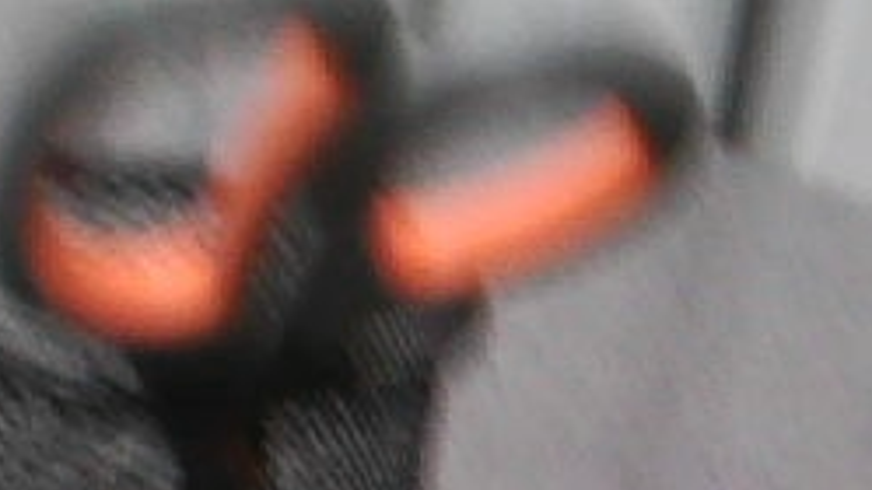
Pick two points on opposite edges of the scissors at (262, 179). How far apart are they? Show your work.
True span ≈ 7.5 cm
Endpoints: (0, 267), (641, 53)
Span in pixels = sqrt((641 - 0)^2 + (267 - 53)^2) = 676 px
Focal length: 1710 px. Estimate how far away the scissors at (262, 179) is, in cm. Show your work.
Depth = focal length * true span / span in pixels = 1710 * 7.5 / 676 = 19.0 cm
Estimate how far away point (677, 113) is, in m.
0.19
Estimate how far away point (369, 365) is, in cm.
23.9
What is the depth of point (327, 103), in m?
0.18
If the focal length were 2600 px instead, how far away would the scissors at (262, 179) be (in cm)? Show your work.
Depth = focal length * true span / span in pixels = 2600 * 7.5 / 676 = 28.8 cm
